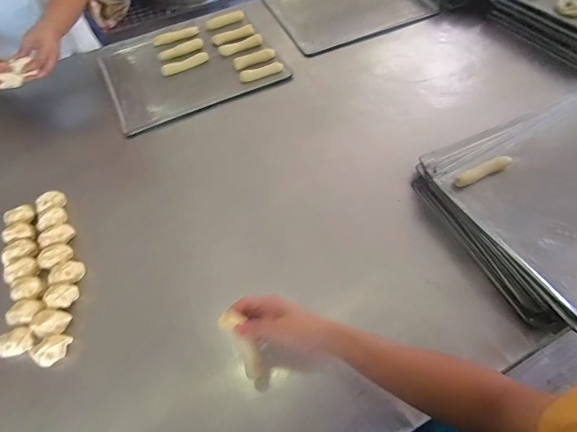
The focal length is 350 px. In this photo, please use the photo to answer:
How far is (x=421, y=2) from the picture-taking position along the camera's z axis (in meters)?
1.106

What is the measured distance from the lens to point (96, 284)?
0.654m

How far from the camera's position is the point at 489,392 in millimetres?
378

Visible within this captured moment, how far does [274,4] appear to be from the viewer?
42.83 inches

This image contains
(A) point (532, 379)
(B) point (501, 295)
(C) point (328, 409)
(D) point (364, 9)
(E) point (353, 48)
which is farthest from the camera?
(A) point (532, 379)

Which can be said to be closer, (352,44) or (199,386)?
(199,386)

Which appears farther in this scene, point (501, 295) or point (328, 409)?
point (501, 295)

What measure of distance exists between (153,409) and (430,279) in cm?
51.2

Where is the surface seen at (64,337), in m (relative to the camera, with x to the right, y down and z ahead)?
(-0.381, 0.207, 0.588)

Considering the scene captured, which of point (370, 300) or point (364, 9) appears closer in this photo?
point (370, 300)

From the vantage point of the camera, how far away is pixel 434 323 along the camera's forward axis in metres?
0.598

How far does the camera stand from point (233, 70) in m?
0.945

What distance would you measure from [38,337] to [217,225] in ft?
1.201

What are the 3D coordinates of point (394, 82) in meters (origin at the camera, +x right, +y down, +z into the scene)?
(0.274, -0.347, 0.897)

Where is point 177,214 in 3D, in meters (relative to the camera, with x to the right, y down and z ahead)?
(-0.237, -0.003, 0.742)

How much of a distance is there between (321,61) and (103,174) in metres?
0.632

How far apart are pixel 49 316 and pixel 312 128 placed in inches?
24.53

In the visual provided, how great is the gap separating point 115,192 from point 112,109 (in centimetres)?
27.7

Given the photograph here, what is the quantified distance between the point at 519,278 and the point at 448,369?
0.917 ft

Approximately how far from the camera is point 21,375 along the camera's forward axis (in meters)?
0.584

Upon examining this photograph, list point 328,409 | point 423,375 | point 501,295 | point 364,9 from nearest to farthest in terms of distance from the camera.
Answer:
point 423,375
point 328,409
point 501,295
point 364,9

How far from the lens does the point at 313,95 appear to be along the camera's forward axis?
87.7 centimetres

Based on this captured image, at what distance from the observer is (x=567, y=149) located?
674 mm
